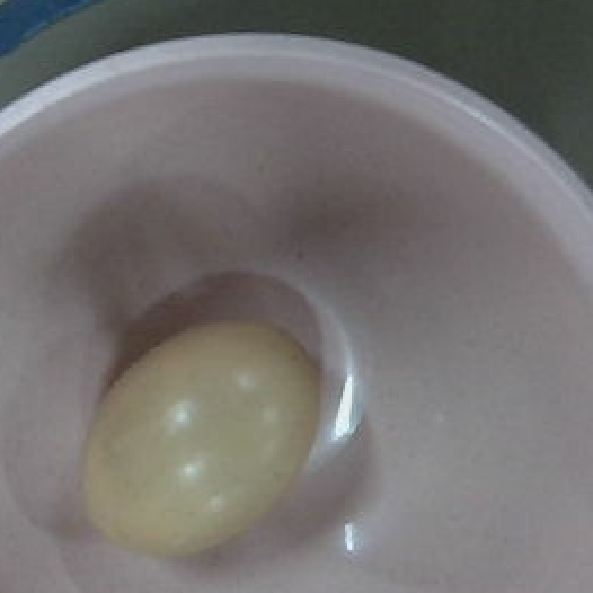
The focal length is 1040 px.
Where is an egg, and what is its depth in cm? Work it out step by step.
Location: (204, 429)
Edge pixels: (105, 532), (295, 343)
Span in the image = √((295 − 105)² + (532 − 343)²) = 268 px
True span ≈ 5.6 cm
Depth = focal length × true span / span in the image = 1040 × 5.6 / 268 = 21.7 cm
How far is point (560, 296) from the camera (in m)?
0.194
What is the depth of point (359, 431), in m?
0.243
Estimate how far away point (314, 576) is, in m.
0.239
